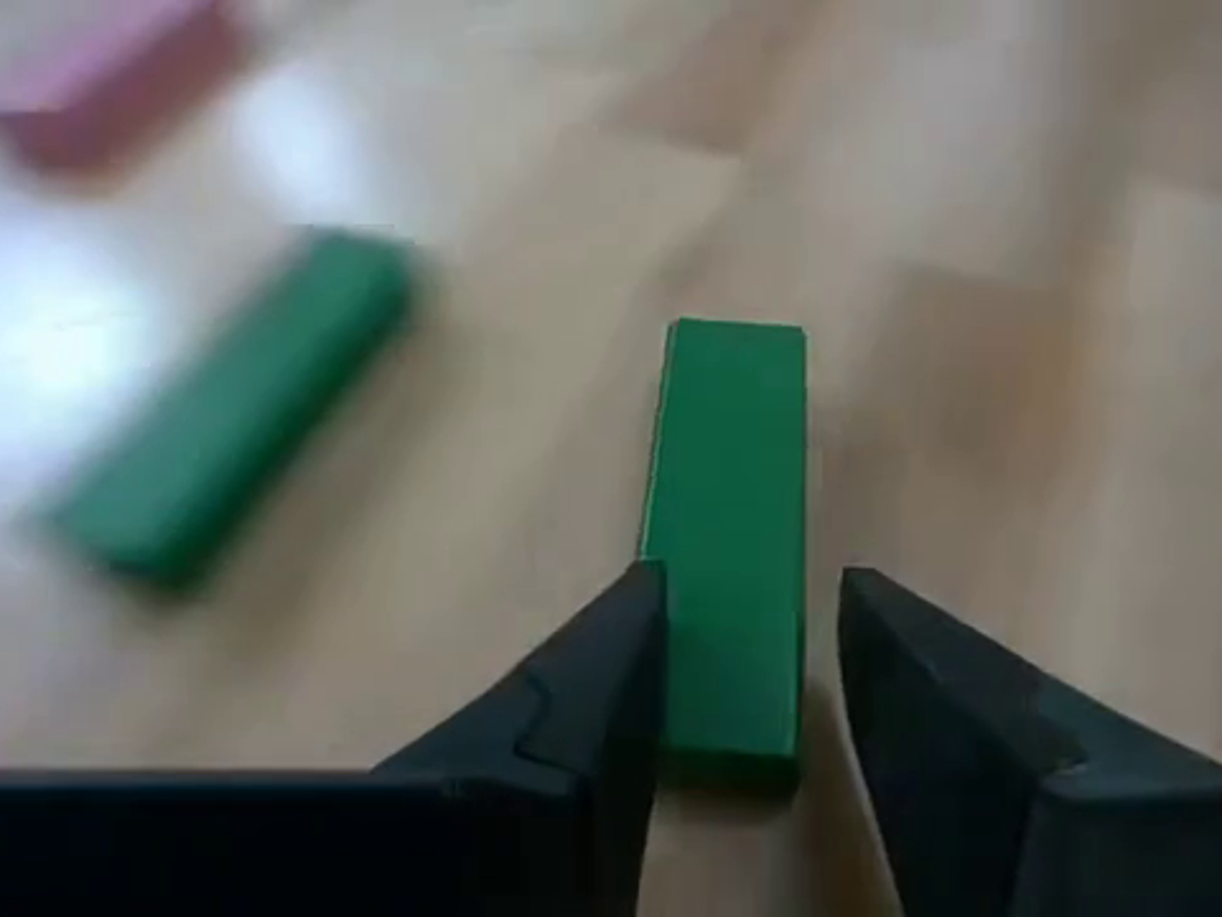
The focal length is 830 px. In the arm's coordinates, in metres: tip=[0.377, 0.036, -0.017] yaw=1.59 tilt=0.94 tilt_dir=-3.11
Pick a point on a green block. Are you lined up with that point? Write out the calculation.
Green block: at (726, 520)
Going straight down, the gripper lands at: (761, 609)
Error right in the image: about -0.005 m
Error up in the image: about 0.007 m
Image right, in the arm's axes = (cos(yaw), sin(yaw)) = (cos(1.59), sin(1.59)) = (-0.019, 1.000)
Image up, in the arm's axes = (-sin(yaw), cos(yaw)) = (-1.000, -0.019)
Move = error right * image right + error up * image up = -0.005 * (-0.019, 1.000) + 0.007 * (-1.000, -0.019) = (-0.007, -0.005) m
Target = tip + move = (0.377, 0.036) + (-0.007, -0.005) = (0.370, 0.031) m
Distance to move = sqrt((-0.007)^2 + (-0.005)^2) = 0.009 m
Lined up (within 0.02 m)? 0.009 < 0.02, so yes
